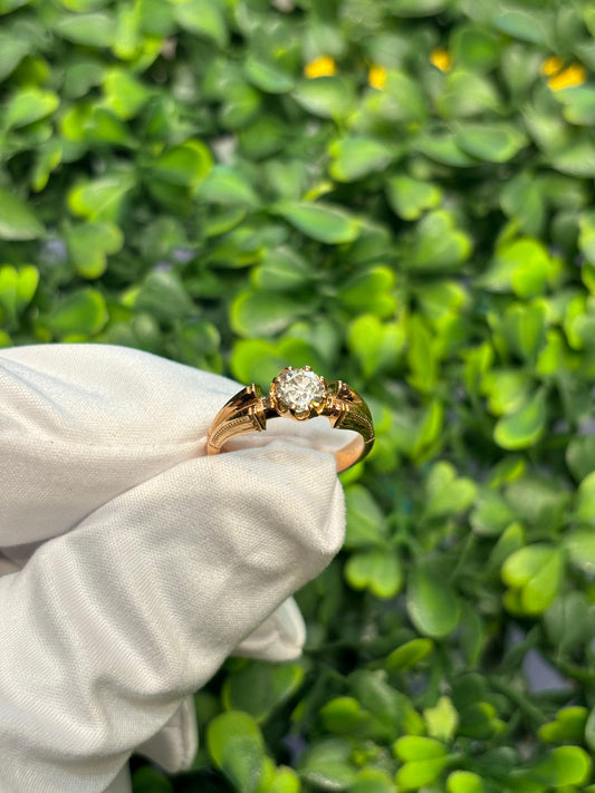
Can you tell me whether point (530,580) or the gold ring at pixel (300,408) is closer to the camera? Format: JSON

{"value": "gold ring at pixel (300,408)"}

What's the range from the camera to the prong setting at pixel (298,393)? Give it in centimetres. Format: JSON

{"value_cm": 15.4}

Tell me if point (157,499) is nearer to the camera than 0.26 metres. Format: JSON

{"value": true}

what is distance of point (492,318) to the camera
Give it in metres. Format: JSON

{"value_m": 0.215}

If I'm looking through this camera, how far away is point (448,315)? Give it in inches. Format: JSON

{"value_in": 8.6}

